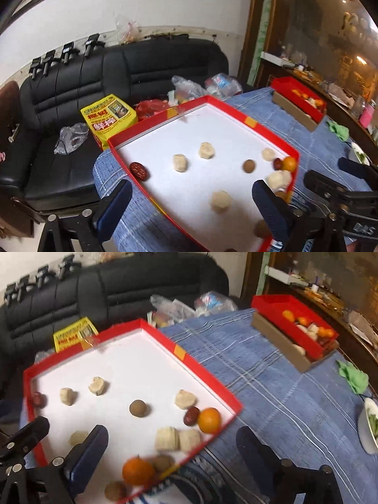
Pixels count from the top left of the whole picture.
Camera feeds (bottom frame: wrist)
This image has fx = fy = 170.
Query: Wider than 11 millimetres? I mean the round brown fruit at (137, 408). Return a boolean.
Result: True
Query: Could you figure out which of the dark red date at (191, 416) and the blue checked tablecloth at (268, 380) is farther away?
Result: The blue checked tablecloth.
Query: Which is farther out, the orange at (138, 471) or the round brown fruit at (137, 408)?
Result: The round brown fruit.
